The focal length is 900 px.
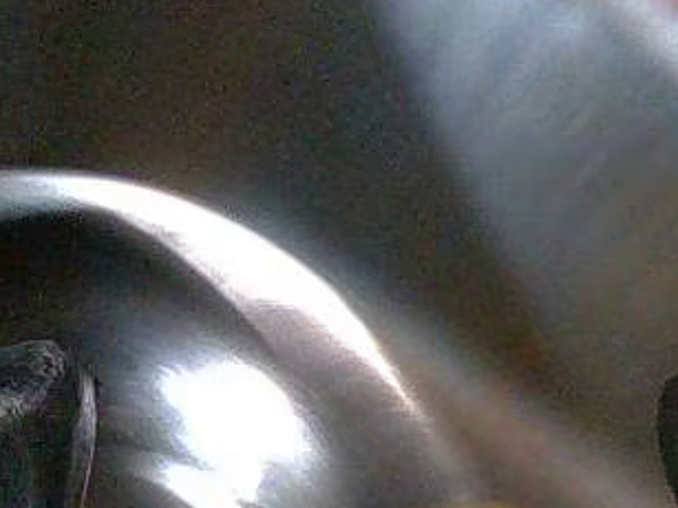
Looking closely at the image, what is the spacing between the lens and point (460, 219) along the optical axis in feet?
0.962

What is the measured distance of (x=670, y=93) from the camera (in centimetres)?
25.4

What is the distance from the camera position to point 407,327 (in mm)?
317

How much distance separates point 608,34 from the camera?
0.873 feet

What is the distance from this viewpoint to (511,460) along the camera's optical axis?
1.011 ft

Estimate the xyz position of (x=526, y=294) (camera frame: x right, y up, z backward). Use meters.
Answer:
(0.061, -0.014, -0.293)

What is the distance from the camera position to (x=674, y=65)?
272mm

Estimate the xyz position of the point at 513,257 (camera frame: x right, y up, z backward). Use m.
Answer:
(0.056, -0.001, -0.290)

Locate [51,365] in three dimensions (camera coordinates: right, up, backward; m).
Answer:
(-0.030, -0.011, -0.088)

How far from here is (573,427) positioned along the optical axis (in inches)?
11.95

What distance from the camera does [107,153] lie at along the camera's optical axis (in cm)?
30.0

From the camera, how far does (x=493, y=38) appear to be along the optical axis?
10.56 inches
